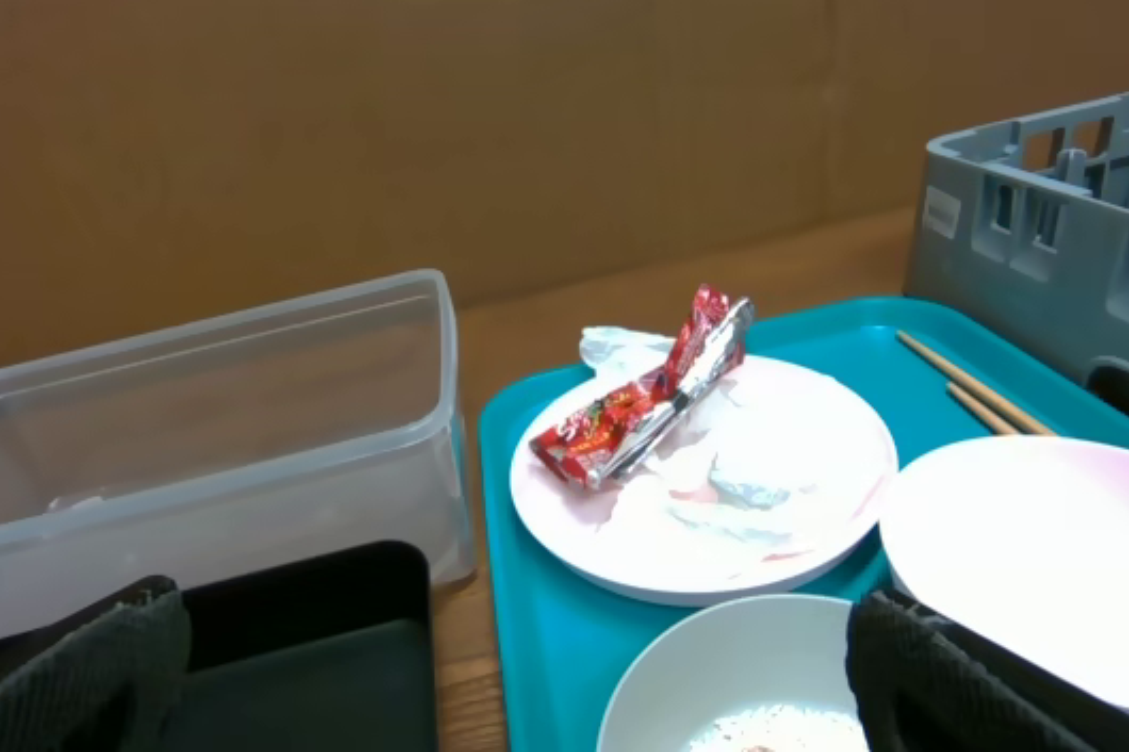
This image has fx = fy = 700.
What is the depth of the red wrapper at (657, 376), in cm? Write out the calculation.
Actual span ~ 12.2 cm
Endpoints: (554, 471), (725, 315)
Span in pixels = sqrt((725 - 554)**2 + (471 - 315)**2) = 231 px
Depth = focal length * actual span / span in pixels = 700 * 12.2 / 231 = 37.0 cm
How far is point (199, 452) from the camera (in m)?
0.464
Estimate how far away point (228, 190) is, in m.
0.568
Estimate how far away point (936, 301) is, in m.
0.453
